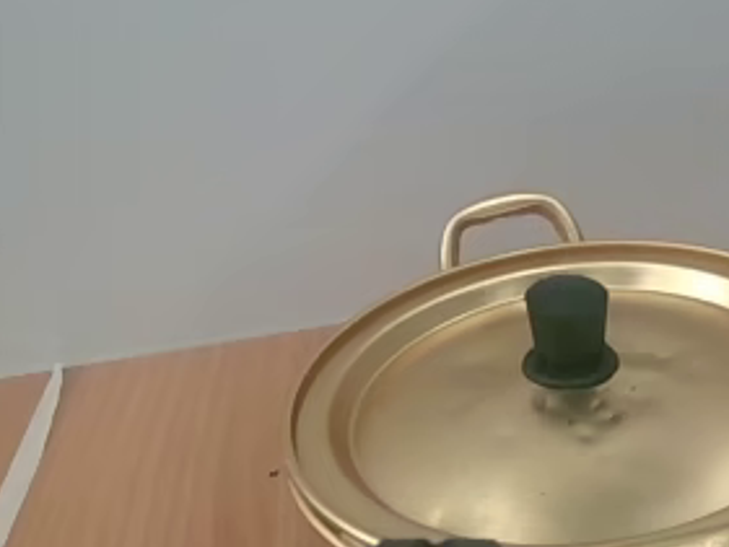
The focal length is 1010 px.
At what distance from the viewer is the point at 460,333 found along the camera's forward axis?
0.334m

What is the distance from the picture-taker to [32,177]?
0.473 meters

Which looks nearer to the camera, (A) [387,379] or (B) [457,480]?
(B) [457,480]

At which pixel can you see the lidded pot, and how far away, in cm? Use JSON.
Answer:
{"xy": [696, 418], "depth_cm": 25.6}

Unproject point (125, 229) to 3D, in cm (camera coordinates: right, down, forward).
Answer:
(-10.5, -1.9, 48.4)

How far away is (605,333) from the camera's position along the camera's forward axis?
278 mm

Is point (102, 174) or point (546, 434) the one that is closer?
point (546, 434)

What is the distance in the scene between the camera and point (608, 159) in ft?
1.543

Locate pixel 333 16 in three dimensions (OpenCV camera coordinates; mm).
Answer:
(-11, -108, 441)

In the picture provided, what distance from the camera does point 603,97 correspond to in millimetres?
457

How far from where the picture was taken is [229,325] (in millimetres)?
505

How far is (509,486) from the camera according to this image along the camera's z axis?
0.249 metres

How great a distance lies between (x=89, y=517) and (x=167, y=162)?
0.523ft

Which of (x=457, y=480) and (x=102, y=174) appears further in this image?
(x=102, y=174)

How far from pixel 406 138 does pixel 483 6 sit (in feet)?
0.223

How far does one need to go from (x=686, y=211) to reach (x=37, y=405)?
317 mm

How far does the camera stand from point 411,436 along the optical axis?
28.3cm

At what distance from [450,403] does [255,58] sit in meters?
0.216
